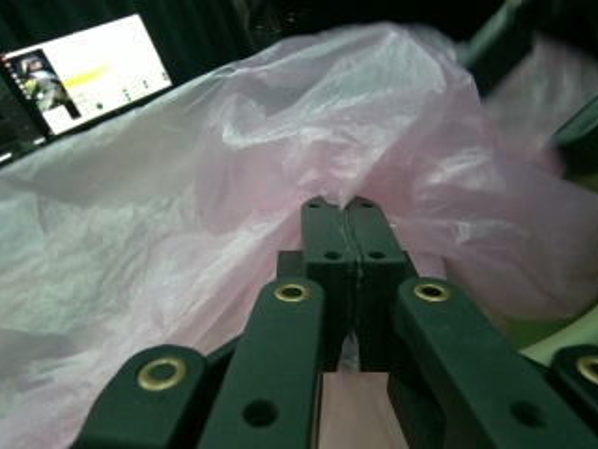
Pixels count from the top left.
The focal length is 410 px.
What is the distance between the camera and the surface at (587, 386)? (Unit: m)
roughly 0.053 m

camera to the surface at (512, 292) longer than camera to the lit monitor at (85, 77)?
no

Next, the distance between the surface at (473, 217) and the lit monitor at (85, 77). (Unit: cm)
roughly 196.5 cm

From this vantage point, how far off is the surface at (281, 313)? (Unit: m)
roughly 0.068 m

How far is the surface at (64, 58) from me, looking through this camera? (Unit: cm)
roughly 166.1 cm

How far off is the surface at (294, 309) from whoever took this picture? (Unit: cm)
roughly 6.9 cm

